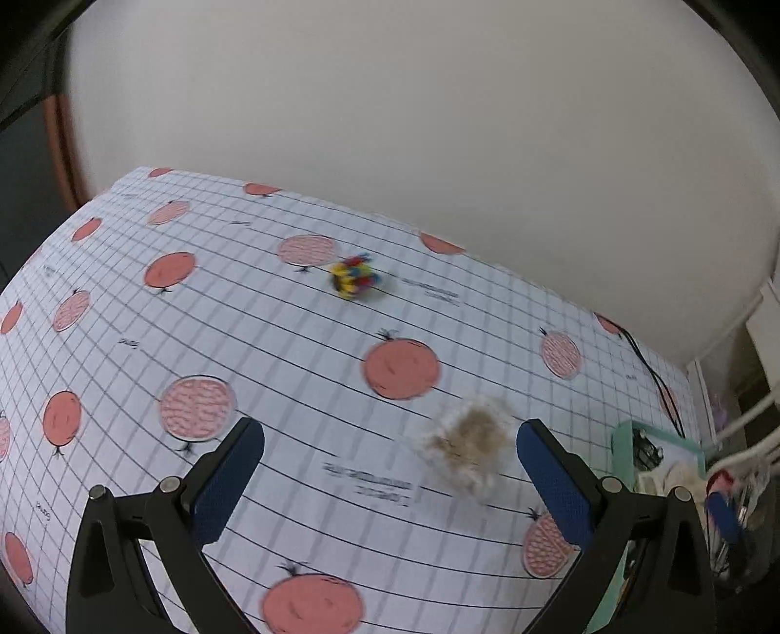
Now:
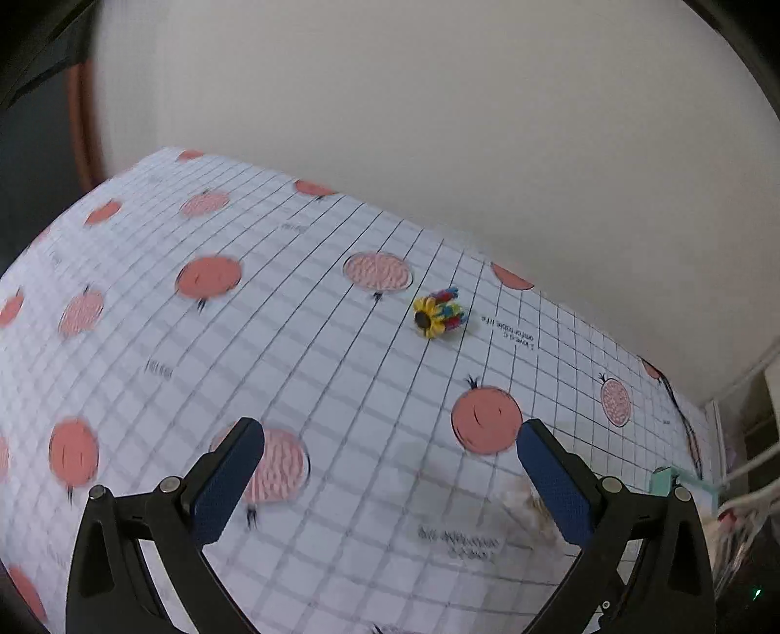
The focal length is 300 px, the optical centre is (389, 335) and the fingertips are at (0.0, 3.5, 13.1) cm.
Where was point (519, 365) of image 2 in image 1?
[440, 319]
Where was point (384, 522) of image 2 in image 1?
[293, 458]
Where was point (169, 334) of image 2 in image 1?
[136, 318]
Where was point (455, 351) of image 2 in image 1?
[370, 309]
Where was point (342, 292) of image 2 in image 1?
[275, 269]
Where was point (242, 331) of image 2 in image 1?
[192, 308]
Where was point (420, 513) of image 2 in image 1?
[328, 451]
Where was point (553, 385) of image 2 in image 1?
[479, 337]
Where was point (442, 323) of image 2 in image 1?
[353, 283]
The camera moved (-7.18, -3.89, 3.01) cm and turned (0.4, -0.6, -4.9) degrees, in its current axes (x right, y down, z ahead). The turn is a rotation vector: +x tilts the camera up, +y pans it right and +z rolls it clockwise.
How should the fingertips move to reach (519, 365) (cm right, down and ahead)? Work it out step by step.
Match in image 1: (440, 319)
Lens distortion: too large to triangulate
Estimated depth ≈ 27.6 cm
Right of the camera ≈ 12.9 cm
Down from the camera ≈ 2.9 cm
From the fingertips = (right, down, depth) − fingertips = (12.9, 2.9, 27.6) − (0.0, 3.5, 13.1) = (12.9, -0.6, 14.5) cm
Between the fingers? no
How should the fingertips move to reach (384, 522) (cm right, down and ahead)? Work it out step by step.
Match in image 1: (293, 458)
Lens distortion: too large to triangulate
Estimated depth ≈ 17.2 cm
Right of the camera ≈ -0.3 cm
Down from the camera ≈ 12.5 cm
From the fingertips = (right, down, depth) − fingertips = (-0.3, 12.5, 17.2) − (0.0, 3.5, 13.1) = (-0.3, 9.0, 4.1) cm
Between the fingers? no
